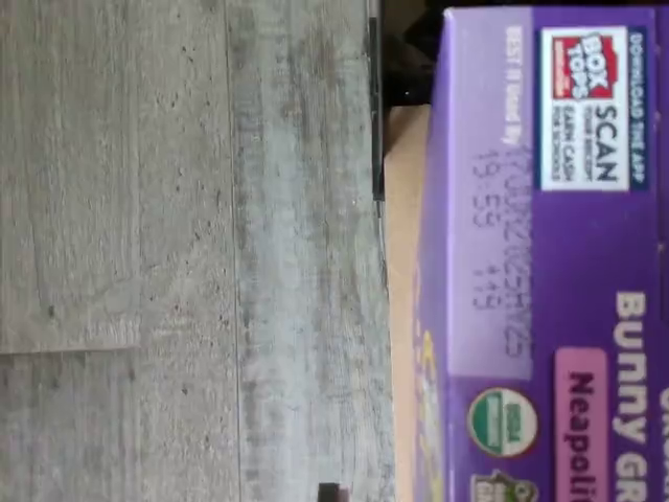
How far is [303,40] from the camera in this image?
0.386 m

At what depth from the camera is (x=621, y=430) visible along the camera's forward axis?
3.58 inches

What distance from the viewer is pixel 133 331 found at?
0.373 m

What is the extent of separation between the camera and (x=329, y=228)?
1.231 ft

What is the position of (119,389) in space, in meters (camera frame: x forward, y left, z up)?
(0.370, 0.131, -0.074)

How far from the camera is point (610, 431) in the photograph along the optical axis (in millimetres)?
91

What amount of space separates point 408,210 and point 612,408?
21.2 cm

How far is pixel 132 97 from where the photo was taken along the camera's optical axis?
38.7 centimetres

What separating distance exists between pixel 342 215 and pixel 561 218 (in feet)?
0.934

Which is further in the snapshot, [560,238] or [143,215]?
[143,215]

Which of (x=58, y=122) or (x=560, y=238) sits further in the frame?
(x=58, y=122)

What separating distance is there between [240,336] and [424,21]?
0.689ft

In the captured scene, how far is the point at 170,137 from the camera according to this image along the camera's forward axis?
384 mm

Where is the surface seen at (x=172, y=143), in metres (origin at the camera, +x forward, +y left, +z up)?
(0.383, 0.103, 0.072)

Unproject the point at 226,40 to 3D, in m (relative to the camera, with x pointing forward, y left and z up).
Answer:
(0.388, 0.072, 0.136)

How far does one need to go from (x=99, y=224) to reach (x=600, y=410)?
0.345 m

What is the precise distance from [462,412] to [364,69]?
1.053 ft

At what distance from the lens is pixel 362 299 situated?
0.371m

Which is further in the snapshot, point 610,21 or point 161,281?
point 161,281

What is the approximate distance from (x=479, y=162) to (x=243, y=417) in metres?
0.301

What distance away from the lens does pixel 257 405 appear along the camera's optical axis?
36.7 cm
